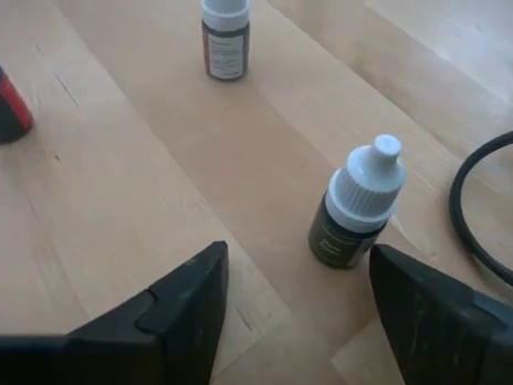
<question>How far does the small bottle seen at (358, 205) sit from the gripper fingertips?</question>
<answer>roughly 34 millimeters</answer>
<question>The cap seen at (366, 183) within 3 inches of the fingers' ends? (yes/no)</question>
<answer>yes</answer>
